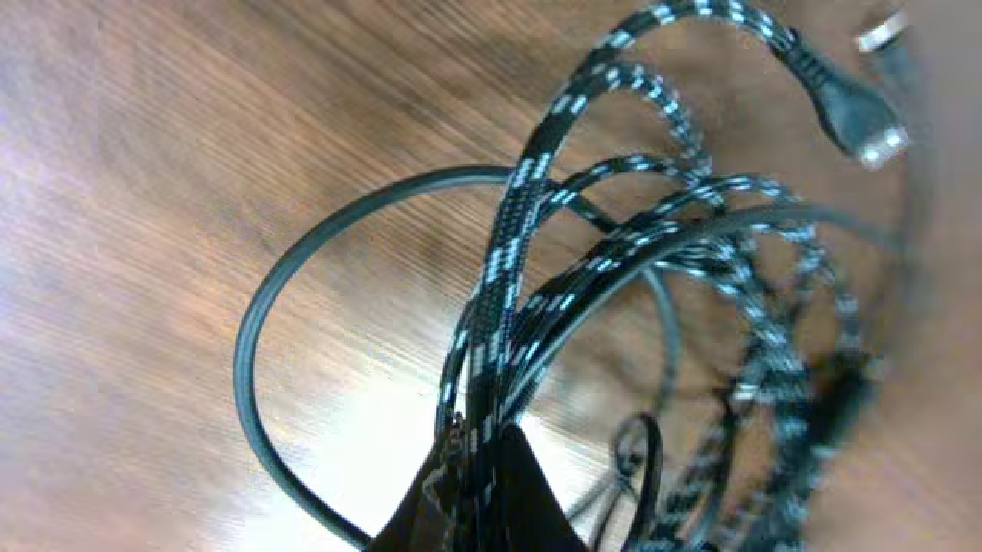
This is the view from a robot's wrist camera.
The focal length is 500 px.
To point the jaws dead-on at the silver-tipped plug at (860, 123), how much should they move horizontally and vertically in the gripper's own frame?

0.130 metres to the right and 0.044 metres up

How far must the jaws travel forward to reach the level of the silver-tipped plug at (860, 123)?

0.109 metres

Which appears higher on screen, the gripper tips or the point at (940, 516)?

the gripper tips

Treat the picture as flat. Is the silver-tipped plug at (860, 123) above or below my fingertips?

above

